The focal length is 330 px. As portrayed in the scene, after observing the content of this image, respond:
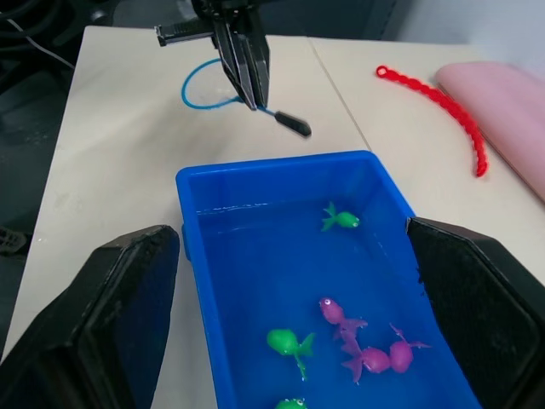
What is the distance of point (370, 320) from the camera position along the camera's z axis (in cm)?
28.0

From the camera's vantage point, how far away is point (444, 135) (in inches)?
19.84

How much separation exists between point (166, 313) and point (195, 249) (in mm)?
159

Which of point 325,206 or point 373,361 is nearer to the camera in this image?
point 373,361

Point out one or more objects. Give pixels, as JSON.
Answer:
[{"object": "net", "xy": [222, 89]}]

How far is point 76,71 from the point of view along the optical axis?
466 mm

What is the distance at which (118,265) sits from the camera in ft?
0.220

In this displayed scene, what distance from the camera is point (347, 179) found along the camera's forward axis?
1.124 ft

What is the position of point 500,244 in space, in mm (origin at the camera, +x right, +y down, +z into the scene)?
(50, 9, 72)

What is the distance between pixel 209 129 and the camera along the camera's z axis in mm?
420

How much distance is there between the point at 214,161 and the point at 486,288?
1.134 feet

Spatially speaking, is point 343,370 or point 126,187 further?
point 126,187

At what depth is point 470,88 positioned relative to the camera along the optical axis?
21.22 inches

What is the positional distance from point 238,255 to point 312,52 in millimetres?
436

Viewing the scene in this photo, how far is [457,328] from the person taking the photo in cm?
7.5

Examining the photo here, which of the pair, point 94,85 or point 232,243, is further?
point 94,85

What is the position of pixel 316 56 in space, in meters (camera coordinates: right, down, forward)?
(0.077, -0.255, 0.585)
